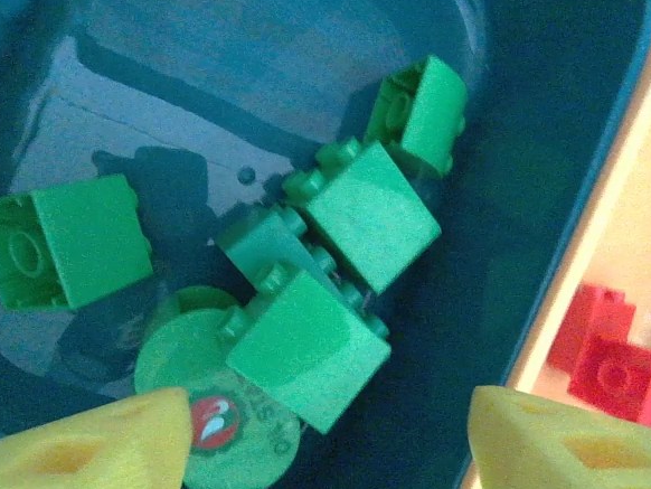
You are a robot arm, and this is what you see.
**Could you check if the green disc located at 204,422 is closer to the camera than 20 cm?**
Yep.

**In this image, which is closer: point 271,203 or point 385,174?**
point 385,174

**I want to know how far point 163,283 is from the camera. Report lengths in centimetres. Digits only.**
15.0

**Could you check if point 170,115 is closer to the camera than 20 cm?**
Yep.

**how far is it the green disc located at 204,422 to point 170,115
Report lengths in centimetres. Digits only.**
9.7

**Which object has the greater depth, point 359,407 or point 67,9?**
point 359,407

